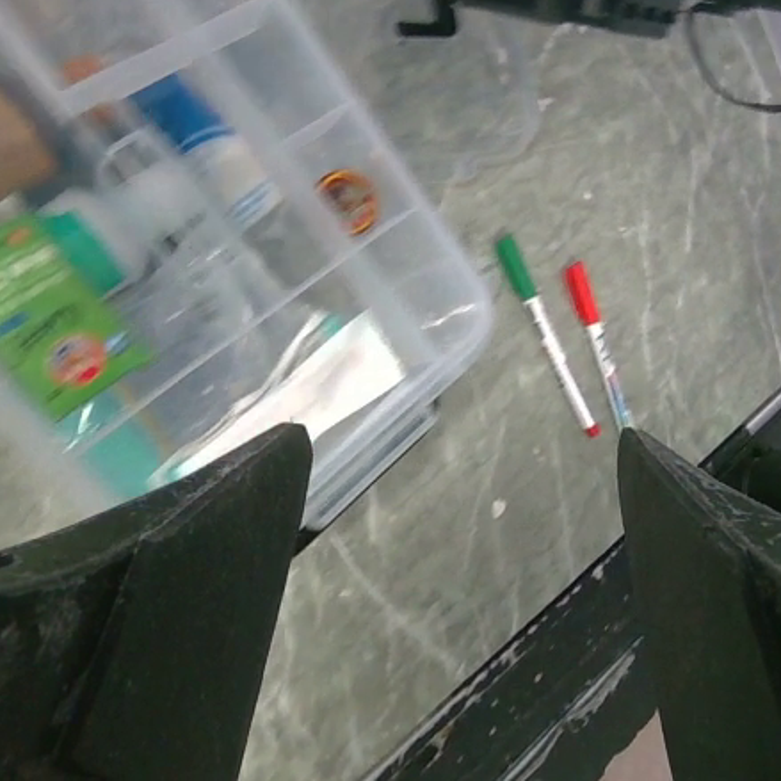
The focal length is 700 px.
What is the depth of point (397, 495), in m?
0.392
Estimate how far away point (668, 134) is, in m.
0.521
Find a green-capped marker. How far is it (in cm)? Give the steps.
Location: (509, 251)
Endpoints: (501, 237), (591, 437)
Apparent span = sqrt((591 - 501)^2 + (437 - 237)^2) = 219 px
Physical span: about 14.2 cm
Depth = focal length * physical span / apparent span = 700 * 14.2 / 219 = 45.4 cm
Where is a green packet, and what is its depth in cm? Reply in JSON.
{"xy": [61, 344], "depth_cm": 20.7}
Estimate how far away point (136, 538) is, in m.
0.083
